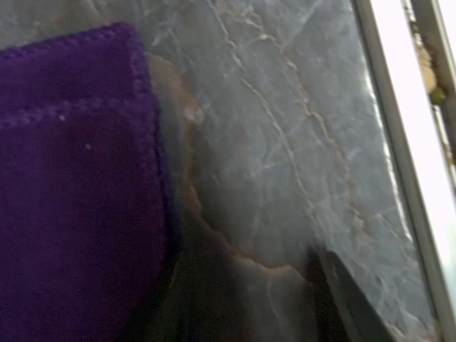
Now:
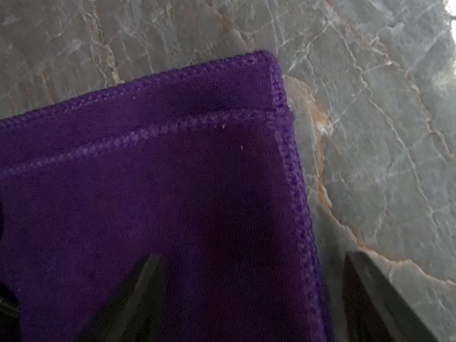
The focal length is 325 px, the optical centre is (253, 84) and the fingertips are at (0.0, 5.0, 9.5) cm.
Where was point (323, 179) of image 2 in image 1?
[191, 177]
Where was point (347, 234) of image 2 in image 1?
[221, 240]
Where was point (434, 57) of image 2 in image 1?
[311, 30]
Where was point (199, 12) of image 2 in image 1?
out of view
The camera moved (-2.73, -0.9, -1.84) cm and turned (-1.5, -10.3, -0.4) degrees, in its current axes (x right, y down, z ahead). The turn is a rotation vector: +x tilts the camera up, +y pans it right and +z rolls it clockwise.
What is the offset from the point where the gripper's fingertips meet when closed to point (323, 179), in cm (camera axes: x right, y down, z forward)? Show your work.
Same point in image 1: (191, 177)
Lens distortion: small
Without the rotation = (191, 177) rotated by (1.5, 10.3, 0.4) degrees = (250, 166)
Disparity in x = 250 - 323 = -73 px
Pixels from centre = 250 - 253 = -3 px
Depth = (focal length × move right - pixels from centre × move ahead) / disparity = (325 × (-2.73) - (-3) × (-1.84)) / (-73) = (-887.25 - 5.52) / (-73) = -892.77 / (-73) = 12.2 cm
Right of the camera ≈ 2.6 cm
Down from the camera ≈ 3.4 cm
From the fingertips = (right, down, depth) - fingertips = (2.6, 3.4, 12.2) - (0.0, 5.0, 9.5) = (2.6, -1.6, 2.7) cm
Between the fingers? no
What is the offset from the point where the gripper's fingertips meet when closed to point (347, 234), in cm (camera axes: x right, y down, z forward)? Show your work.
Same point in image 1: (221, 240)
Lens distortion: small
Without the rotation = (221, 240) rotated by (1.5, 10.3, 0.4) degrees = (279, 229)
Disparity in x = 279 - 347 = -68 px
Pixels from centre = 279 - 253 = 26 px
Depth = (focal length × move right - pixels from centre × move ahead) / disparity = (325 × (-2.73) - 26 × (-1.84)) / (-68) = (-887.25 - (-47.84)) / (-68) = -839.41 / (-68) = 12.3 cm
Right of the camera ≈ 3.5 cm
Down from the camera ≈ 5.3 cm
From the fingertips = (right, down, depth) - fingertips = (3.5, 5.3, 12.3) - (0.0, 5.0, 9.5) = (3.5, 0.3, 2.8) cm
Between the fingers? no
